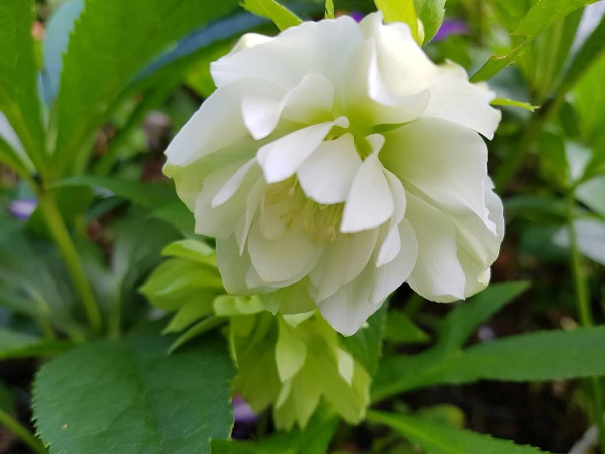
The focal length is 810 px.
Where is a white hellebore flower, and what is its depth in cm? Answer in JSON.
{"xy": [341, 170], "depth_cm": 14.9}
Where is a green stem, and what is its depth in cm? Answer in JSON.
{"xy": [69, 256], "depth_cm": 25.6}
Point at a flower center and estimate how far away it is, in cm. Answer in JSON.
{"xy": [306, 209], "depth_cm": 16.6}
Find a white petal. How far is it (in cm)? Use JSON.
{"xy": [292, 54], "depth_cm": 14.9}
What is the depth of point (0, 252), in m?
0.29
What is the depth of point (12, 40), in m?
0.21
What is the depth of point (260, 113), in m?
0.14
